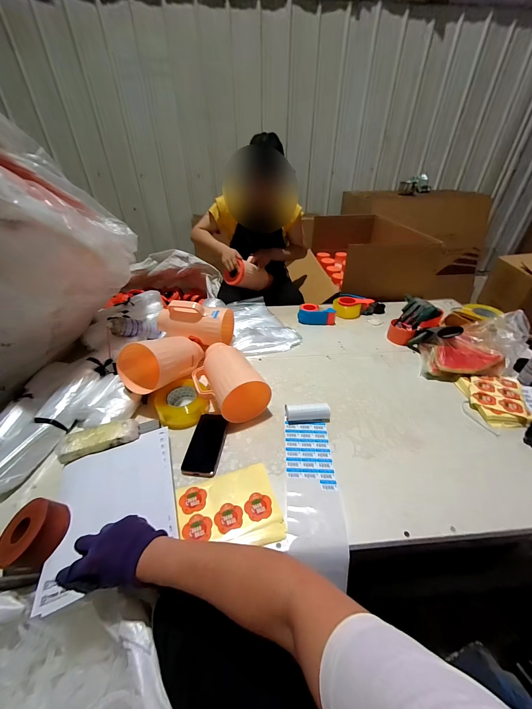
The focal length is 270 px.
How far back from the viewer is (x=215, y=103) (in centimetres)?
214.0

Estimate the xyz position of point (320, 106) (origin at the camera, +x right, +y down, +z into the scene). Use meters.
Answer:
(0.443, -2.006, 2.157)

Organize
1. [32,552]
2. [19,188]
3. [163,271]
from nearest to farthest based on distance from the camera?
[32,552] < [19,188] < [163,271]

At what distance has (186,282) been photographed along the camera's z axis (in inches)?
87.52

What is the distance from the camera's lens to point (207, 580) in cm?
34.8

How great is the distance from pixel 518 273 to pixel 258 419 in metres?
1.743

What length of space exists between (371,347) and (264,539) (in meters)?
0.724

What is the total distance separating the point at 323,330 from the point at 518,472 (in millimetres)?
689

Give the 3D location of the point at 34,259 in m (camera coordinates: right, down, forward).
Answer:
(-0.520, -0.213, 0.599)

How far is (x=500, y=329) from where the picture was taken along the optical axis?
0.847 meters

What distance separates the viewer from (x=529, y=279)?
1.435 m

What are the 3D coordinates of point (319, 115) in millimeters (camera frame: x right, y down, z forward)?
(437, -1970, 2198)

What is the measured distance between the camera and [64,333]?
2.759 feet

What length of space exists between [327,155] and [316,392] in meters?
2.482

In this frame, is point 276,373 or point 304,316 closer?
point 276,373

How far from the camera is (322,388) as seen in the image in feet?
2.635

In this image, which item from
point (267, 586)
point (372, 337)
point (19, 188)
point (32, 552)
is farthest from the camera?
point (372, 337)

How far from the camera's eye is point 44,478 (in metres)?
0.601

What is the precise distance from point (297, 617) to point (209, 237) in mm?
1384

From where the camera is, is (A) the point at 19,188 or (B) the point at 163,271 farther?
(B) the point at 163,271

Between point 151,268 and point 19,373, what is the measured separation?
1395 mm

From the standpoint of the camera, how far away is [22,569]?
42.4cm

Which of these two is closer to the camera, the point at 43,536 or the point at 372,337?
the point at 43,536
